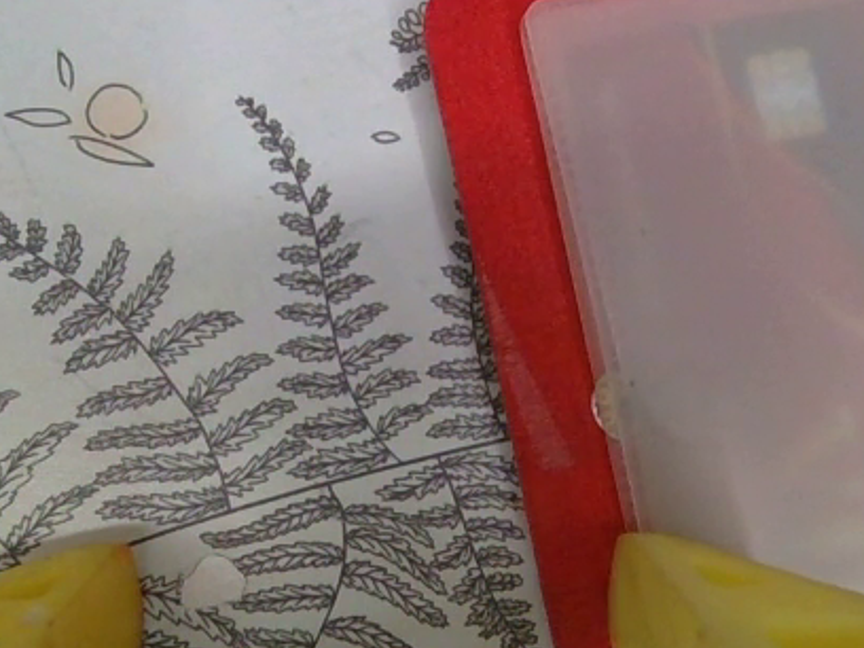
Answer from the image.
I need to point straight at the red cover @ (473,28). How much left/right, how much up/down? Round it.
Right: 1 centimeter, up: 6 centimeters.
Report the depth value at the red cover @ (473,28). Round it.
10 centimeters.
